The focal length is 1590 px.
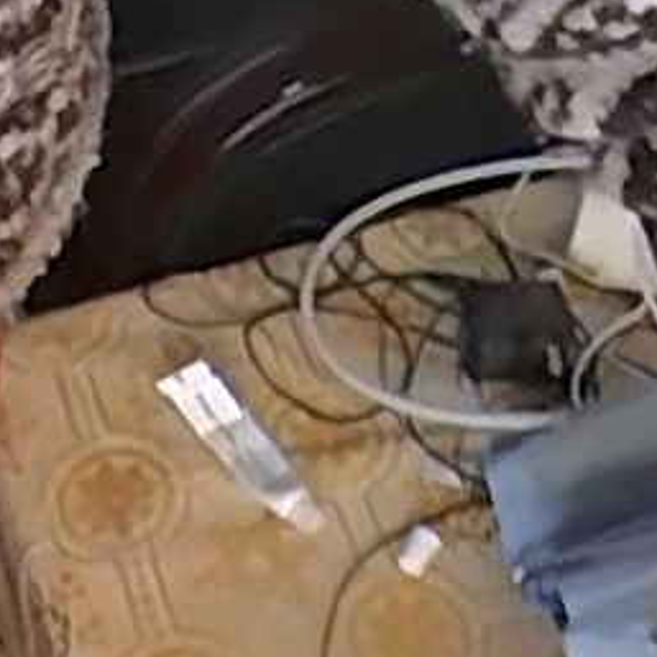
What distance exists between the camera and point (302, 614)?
778 mm

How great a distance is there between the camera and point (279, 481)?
2.657 ft

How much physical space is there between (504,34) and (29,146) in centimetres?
8.7

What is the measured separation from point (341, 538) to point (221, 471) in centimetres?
7.1

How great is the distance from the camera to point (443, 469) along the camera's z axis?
32.10 inches

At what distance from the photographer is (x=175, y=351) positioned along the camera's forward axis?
0.85 meters

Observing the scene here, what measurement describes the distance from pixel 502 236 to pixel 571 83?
64.3 centimetres

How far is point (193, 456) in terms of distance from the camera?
81.6 cm

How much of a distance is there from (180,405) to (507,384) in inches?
6.78

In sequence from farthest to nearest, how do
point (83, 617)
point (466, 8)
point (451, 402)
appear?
1. point (451, 402)
2. point (83, 617)
3. point (466, 8)

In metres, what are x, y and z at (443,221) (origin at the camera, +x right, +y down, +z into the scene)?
(0.065, -0.061, 0.917)

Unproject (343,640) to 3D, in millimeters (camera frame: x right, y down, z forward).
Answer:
(8, 153, 774)

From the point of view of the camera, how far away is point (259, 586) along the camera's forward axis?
2.563ft

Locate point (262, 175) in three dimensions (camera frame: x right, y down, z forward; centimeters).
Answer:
(-3.8, -8.7, 91.0)

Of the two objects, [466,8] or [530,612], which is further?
[530,612]

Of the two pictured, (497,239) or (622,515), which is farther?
(497,239)

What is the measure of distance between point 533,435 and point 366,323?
124mm

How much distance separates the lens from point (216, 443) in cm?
82.0

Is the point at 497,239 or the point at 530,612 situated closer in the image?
the point at 530,612

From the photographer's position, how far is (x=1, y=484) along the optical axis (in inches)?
31.80

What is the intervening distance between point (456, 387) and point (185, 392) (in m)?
0.14

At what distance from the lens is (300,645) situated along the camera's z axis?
76.8 centimetres

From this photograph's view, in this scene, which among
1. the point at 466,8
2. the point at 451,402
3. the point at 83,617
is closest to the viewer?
the point at 466,8
